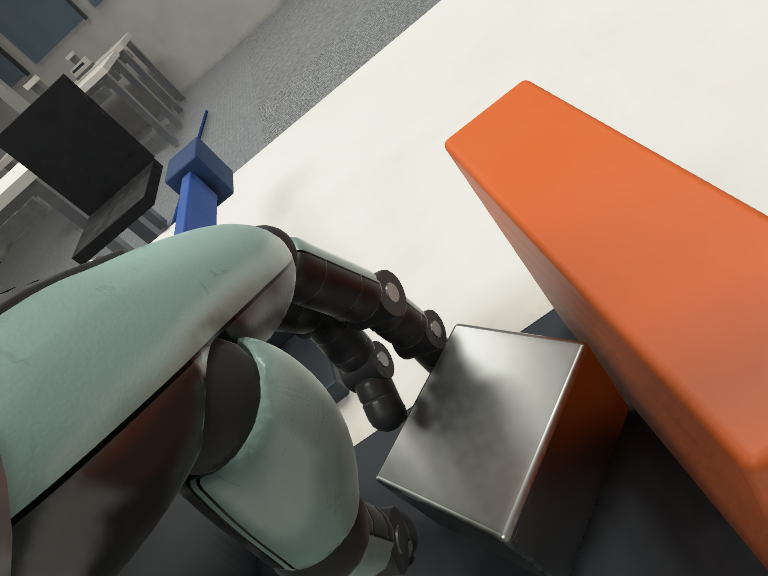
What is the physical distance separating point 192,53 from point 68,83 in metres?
4.246

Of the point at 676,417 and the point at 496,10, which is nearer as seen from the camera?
the point at 676,417

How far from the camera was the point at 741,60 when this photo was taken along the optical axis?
0.301 meters

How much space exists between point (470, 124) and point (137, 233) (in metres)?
2.471

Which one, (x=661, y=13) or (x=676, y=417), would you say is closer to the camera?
(x=676, y=417)

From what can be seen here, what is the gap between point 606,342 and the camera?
0.386ft

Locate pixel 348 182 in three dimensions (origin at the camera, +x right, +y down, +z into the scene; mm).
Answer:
(-31, -93, 492)

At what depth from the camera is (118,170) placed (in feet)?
7.910

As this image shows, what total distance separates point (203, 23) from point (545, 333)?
6.583 meters

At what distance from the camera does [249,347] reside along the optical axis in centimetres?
9.4

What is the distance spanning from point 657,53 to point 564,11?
0.133 m

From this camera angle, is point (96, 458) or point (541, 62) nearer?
point (96, 458)

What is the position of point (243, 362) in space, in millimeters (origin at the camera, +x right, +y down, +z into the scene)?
(-23, 12, 90)

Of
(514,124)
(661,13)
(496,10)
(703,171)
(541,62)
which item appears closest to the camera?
(514,124)

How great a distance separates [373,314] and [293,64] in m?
4.297

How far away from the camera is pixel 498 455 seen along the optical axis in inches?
6.04

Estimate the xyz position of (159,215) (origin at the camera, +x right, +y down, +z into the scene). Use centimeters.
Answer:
(-137.3, -44.3, 341.4)

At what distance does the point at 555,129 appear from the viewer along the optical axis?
0.135m

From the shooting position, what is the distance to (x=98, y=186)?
95.60 inches

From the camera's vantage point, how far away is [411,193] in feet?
1.369

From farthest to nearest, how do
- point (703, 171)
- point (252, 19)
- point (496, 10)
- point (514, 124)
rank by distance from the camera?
1. point (252, 19)
2. point (496, 10)
3. point (703, 171)
4. point (514, 124)

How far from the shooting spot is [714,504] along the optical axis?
0.483 ft

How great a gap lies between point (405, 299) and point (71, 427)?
0.416 ft
